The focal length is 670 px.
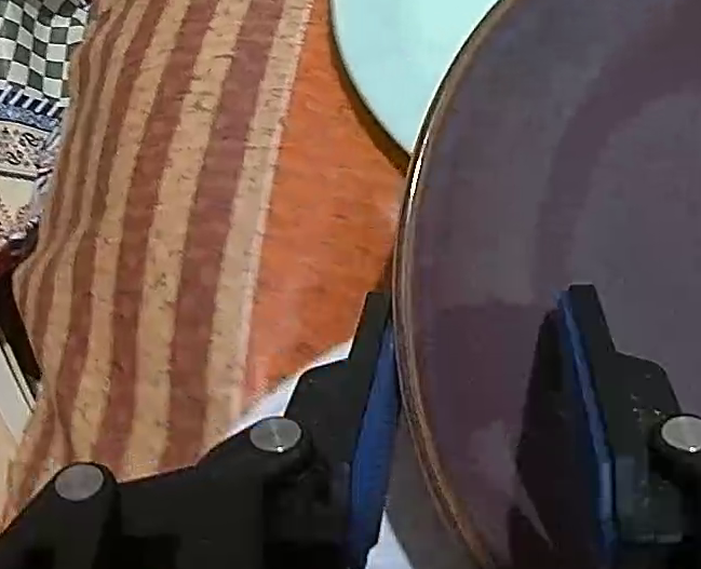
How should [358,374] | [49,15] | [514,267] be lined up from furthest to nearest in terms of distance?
[49,15] → [514,267] → [358,374]

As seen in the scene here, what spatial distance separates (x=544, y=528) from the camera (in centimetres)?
10.5

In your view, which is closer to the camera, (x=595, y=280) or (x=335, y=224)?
(x=595, y=280)

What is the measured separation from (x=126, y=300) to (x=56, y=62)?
0.352m

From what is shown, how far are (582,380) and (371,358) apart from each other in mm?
32

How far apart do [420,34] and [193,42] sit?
0.075 metres

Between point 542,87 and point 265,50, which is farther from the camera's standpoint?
point 265,50

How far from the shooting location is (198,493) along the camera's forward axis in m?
0.076

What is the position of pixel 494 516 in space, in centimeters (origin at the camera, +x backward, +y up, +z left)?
(-10.5, -3.9, -2.2)

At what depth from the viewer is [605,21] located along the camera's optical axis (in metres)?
0.129

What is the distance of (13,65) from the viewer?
0.412 meters

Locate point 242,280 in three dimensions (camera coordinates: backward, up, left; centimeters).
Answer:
(-16.3, 0.0, 2.7)

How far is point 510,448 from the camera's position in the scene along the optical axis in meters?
0.110

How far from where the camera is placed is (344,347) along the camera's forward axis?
0.158 m

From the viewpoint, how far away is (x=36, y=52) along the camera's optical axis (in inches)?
17.00

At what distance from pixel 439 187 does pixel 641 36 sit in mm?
63

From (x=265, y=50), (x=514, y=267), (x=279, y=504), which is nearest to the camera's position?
(x=279, y=504)

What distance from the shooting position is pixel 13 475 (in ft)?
0.691

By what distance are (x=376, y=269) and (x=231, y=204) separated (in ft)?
0.137

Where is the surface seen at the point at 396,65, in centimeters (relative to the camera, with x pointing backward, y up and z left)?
(-19.0, 6.5, -1.3)

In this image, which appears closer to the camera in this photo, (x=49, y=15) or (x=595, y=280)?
(x=595, y=280)

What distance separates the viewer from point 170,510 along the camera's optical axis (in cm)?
7.7

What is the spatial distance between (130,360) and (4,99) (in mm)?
339
